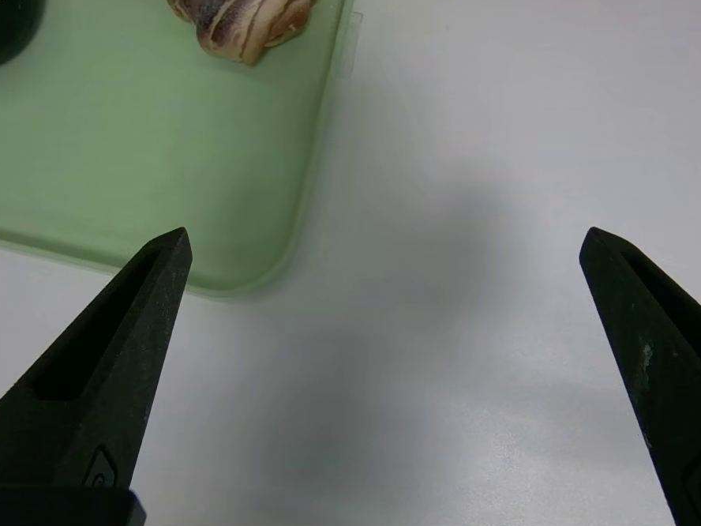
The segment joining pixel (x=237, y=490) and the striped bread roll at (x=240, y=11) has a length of 201 mm.
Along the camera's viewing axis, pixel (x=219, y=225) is 232 mm out.
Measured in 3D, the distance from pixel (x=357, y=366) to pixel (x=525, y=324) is 72 mm.
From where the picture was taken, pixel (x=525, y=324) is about 213 mm away.
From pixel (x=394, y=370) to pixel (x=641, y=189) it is 126 mm.
